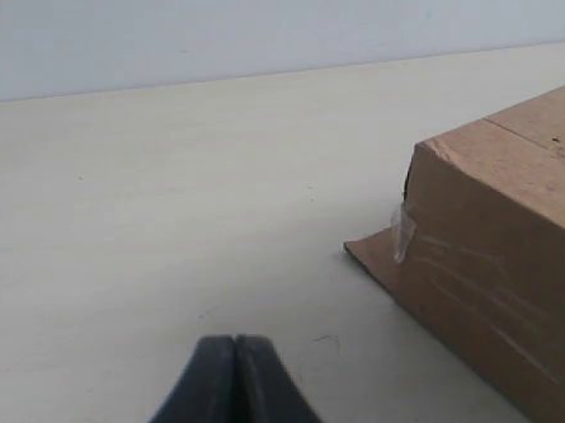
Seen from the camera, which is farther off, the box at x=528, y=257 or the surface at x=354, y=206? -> The surface at x=354, y=206.
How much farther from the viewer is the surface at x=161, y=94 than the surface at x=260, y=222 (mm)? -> 189 mm.
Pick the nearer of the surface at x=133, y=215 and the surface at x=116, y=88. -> The surface at x=133, y=215.
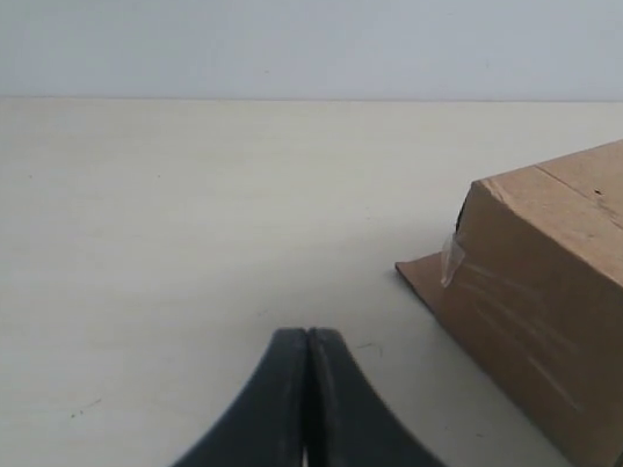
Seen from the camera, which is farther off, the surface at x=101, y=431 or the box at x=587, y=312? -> The surface at x=101, y=431.
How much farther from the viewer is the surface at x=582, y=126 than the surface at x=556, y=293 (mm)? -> 358 mm.
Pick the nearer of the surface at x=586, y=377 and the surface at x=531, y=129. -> The surface at x=586, y=377.
